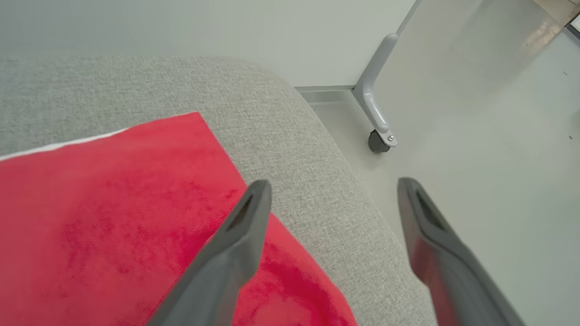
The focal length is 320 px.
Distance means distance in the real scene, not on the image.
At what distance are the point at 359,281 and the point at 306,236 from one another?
4.6cm

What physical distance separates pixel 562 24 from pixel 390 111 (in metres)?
2.729

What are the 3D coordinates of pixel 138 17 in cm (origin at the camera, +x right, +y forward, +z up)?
(-22.7, 49.3, 21.9)

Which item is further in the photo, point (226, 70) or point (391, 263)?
point (226, 70)

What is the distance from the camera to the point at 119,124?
0.211m

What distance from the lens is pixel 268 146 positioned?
0.821 feet

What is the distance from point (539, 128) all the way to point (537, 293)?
33.78 inches

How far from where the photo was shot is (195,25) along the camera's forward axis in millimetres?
540

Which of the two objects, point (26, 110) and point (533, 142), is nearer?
point (26, 110)

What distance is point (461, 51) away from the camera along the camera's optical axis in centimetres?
146.5

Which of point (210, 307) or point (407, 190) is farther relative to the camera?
point (407, 190)

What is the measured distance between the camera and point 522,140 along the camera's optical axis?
119.8 cm

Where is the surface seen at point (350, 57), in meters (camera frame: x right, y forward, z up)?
(0.149, 0.765, 0.260)

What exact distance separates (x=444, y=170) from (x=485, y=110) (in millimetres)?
494

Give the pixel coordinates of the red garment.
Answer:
[70, 221]

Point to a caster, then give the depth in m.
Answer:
[379, 142], 0.852 m

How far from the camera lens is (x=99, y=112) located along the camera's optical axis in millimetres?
212

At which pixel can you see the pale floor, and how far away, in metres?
(519, 189), 1.014 metres

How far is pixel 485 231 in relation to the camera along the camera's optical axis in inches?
33.79

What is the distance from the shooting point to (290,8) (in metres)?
0.580
